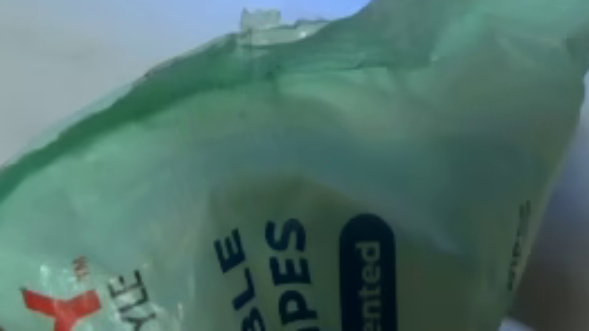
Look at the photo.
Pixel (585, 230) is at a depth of 19.3 cm.
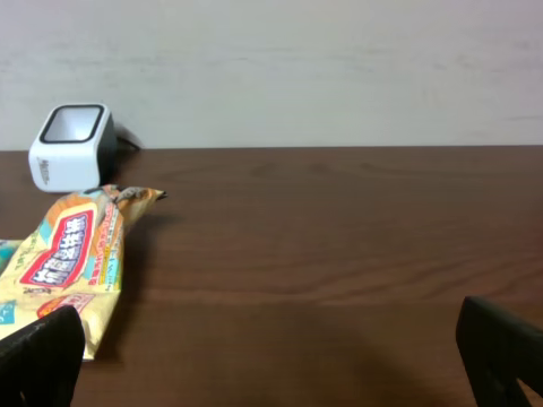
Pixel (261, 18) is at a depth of 51.0 cm.
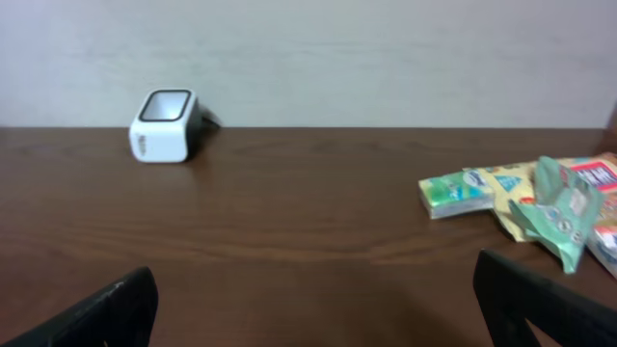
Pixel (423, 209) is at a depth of 39.4 cm.
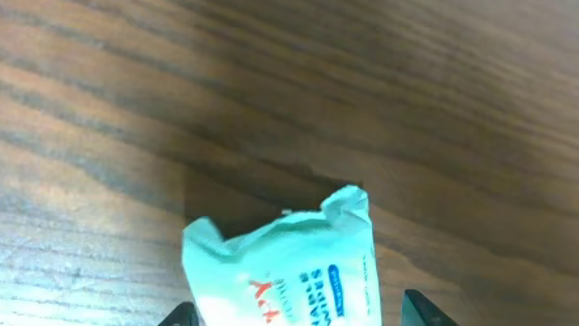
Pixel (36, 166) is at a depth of 14.2 cm.
